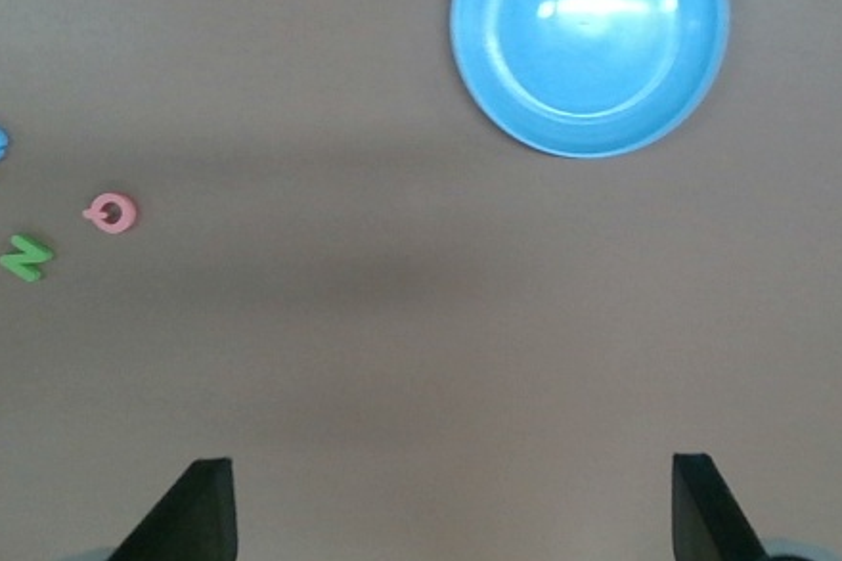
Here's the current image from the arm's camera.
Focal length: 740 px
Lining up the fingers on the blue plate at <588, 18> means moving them 7.9 centimeters to the right and 14.8 centimeters up.
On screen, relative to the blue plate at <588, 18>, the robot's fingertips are lower.
